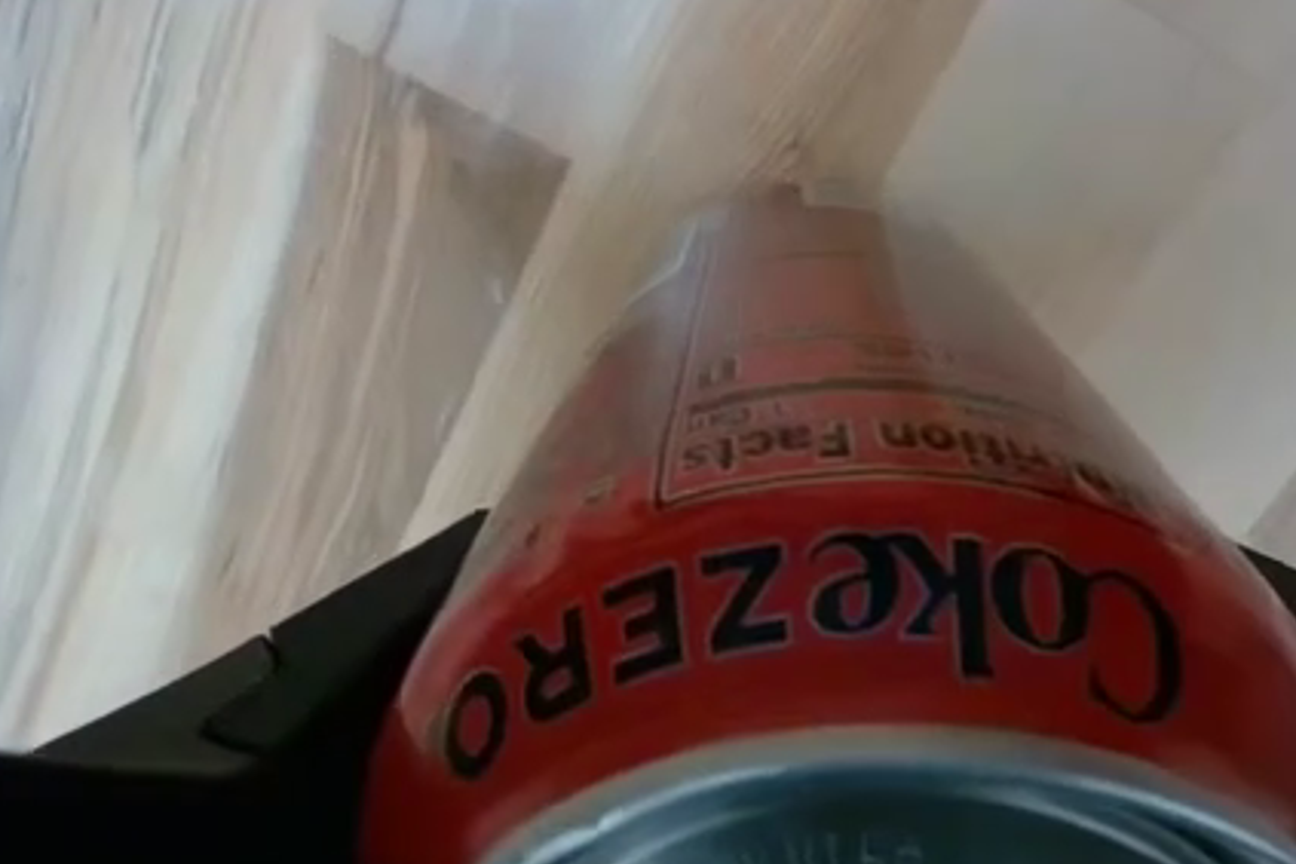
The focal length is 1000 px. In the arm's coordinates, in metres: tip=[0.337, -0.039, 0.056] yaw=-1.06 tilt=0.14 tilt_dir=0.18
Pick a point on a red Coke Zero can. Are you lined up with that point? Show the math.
Red Coke Zero can: at (859, 654)
Spot straight below the gripper: (821, 559)
Gap right in the picture ~ -0.005 m (as if seen from straight overhead; perspective puts the point's pixel right of the landing spot)
Gap up in the picture ~ 0.016 m (as if seen from straight overhead; perspective puts the point's pixel below the landing spot)
Picture right, in the arm's axes = (cos(yaw), sin(yaw)) = (cos(-1.06), sin(-1.06)) = (0.489, -0.872)
Picture up, in the arm's axes = (-sin(yaw), cos(yaw)) = (0.872, 0.489)
Move = gap right * picture right + gap up * picture up = -0.005 * (0.489, -0.872) + 0.016 * (0.872, 0.489) = (0.012, 0.012) m
Target = tip + move = (0.337, -0.039) + (0.012, 0.012) = (0.349, -0.027) m
Distance to move = sqrt(0.012**2 + 0.012**2) = 0.017 m
Lined up (within 0.02 m)? 0.017 < 0.02, so yes
